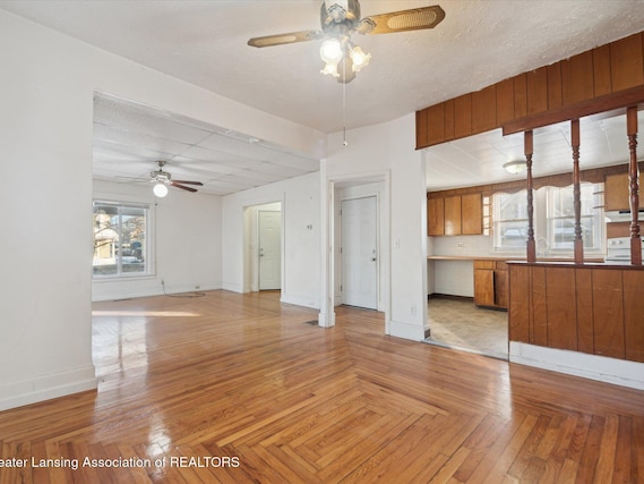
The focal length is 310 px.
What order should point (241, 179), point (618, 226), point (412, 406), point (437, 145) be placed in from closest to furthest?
1. point (412, 406)
2. point (437, 145)
3. point (618, 226)
4. point (241, 179)

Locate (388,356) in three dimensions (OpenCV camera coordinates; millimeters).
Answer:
(682, 1183, 3214)

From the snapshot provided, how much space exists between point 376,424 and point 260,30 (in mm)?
2871

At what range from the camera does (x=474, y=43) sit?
8.19 ft

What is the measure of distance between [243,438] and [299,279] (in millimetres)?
4484

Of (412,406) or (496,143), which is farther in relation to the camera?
(496,143)

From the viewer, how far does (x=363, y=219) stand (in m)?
5.68

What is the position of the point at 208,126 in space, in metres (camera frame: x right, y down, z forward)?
(-1.21, -1.23, 3.22)

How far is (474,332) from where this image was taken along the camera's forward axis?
164 inches

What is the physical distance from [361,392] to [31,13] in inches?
143

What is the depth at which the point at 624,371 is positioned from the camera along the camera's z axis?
2589 mm

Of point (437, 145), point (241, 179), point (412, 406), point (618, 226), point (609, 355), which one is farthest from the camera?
point (241, 179)

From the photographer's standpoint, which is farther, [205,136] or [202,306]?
[202,306]

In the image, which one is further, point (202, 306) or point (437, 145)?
point (202, 306)

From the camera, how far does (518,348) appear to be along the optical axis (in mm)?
3104

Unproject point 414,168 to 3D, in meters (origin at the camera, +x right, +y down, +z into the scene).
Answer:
(1.13, -0.91, 3.83)

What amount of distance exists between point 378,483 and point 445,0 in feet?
9.28

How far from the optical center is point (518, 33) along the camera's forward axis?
2.40 m

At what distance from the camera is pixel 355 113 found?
3.78 m

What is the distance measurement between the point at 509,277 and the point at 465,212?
360cm

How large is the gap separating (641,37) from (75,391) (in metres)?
5.08

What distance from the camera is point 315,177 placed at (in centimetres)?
598

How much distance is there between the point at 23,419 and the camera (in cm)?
191
